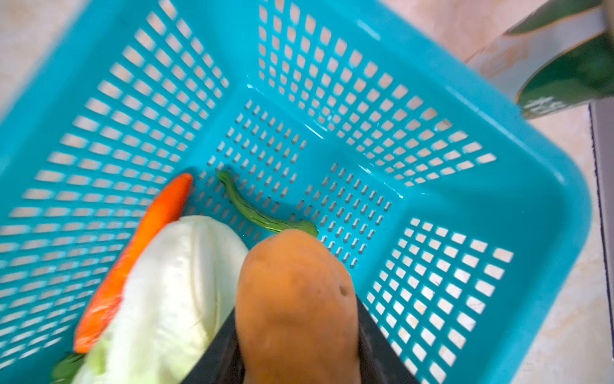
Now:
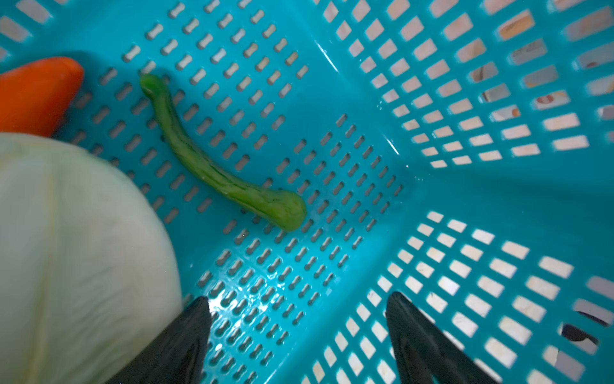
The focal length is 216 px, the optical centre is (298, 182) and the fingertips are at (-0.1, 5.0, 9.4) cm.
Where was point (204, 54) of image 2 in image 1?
[246, 151]
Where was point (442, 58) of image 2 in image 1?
[387, 119]
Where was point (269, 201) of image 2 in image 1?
[293, 228]
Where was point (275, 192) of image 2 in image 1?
[295, 222]
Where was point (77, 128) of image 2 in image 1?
[190, 205]
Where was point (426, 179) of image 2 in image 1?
[405, 194]
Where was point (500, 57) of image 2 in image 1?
[417, 116]
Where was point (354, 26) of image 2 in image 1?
[331, 109]
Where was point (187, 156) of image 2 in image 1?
[244, 210]
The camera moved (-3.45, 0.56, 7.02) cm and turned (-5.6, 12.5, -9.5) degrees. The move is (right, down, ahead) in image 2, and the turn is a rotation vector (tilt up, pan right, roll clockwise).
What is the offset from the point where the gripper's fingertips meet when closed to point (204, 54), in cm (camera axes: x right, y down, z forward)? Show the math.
Same point in image 1: (246, 151)
Lens distortion: small
Without the rotation = (246, 151) rotated by (5.6, -12.5, 9.5) degrees = (199, 112)
Disparity in y = 112 − 54 = 58 px
Pixels from centre = 112 − 182 = -70 px
Depth = (focal length × move down − pixels from centre × move ahead) / disparity = (216 × 0.56 − (-70) × 7.02) / 58 = (120.96 − (-491.4)) / 58 = 612.36 / 58 = 10.6 cm
Right of the camera ≈ -4.6 cm
Down from the camera ≈ -5.8 cm
Offset = (right, down, depth) − fingertips = (-4.6, -5.8, 10.6) − (-0.1, 5.0, 9.4) = (-4.5, -10.8, 1.2) cm
Is that point where the fingertips would close? no
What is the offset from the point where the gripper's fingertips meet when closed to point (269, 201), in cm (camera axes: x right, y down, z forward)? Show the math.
Same point in image 1: (293, 228)
Lens distortion: small
Without the rotation = (293, 228) rotated by (5.6, -12.5, 9.5) degrees = (239, 202)
Disparity in x = 239 − 269 = -30 px
Pixels from centre = 239 − 298 = -59 px
Depth = (focal length × move right − pixels from centre × move ahead) / disparity = (216 × (-3.45) − (-59) × 7.02) / (-30) = (-745.2 − (-414.18)) / (-30) = -331.02 / (-30) = 11.0 cm
Right of the camera = (x − centre x) × depth / focal length = (269 − 298) × 11.0 / 216 = -1.5 cm
Down from the camera = (y − centre y) × depth / focal length = (201 − 182) × 11.0 / 216 = 1.0 cm
Offset = (right, down, depth) − fingertips = (-1.5, 1.0, 11.0) − (-0.1, 5.0, 9.4) = (-1.4, -4.0, 1.6) cm
Is that point where the fingertips would close? no
